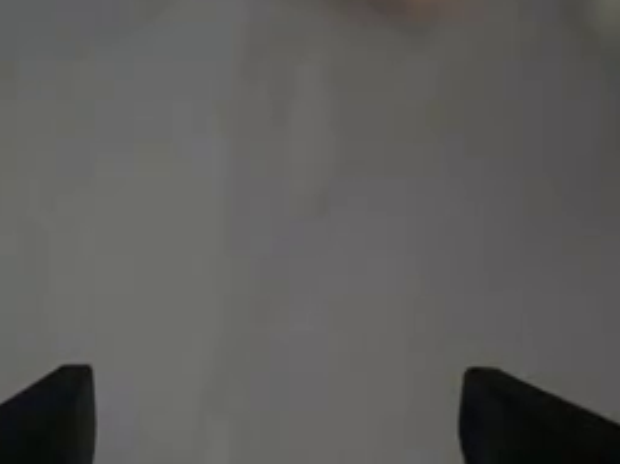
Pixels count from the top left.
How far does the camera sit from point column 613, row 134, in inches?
Depth: 14.6 in.
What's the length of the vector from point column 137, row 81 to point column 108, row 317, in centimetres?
Close to 9.1 cm.
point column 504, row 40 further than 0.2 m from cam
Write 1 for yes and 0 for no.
1
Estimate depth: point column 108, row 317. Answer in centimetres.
Maybe 26.9 cm.
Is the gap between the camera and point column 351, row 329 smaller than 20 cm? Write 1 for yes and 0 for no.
0
